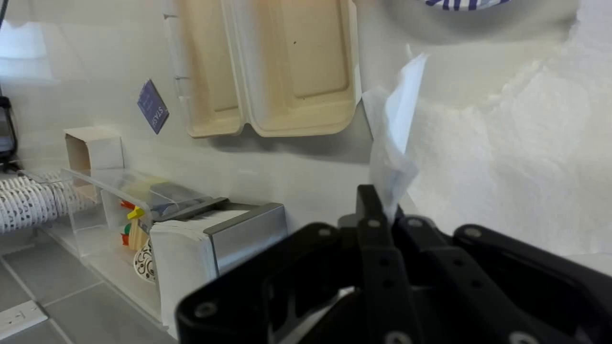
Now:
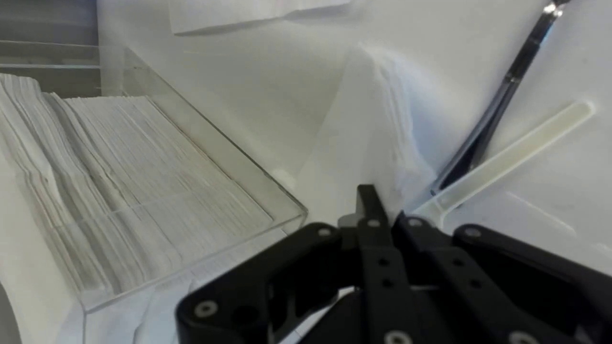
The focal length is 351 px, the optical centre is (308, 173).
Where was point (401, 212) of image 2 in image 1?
on the gripper
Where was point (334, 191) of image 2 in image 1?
out of view
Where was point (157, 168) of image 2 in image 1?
out of view
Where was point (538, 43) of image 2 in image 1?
out of view
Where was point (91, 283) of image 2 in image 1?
out of view
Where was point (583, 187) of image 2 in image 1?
out of view
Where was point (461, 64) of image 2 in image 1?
out of view
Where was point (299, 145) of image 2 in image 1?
out of view
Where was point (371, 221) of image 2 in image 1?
on the gripper
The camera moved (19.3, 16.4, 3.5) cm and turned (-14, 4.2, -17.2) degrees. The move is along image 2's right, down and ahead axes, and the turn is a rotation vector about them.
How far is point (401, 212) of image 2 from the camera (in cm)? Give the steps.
Same point in image 1: it moves with the camera, so can't triangulate
Depth ≈ 13.9 cm
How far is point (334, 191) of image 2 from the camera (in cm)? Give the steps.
Same point in image 1: out of view, so can't triangulate
Depth ≈ 25.4 cm
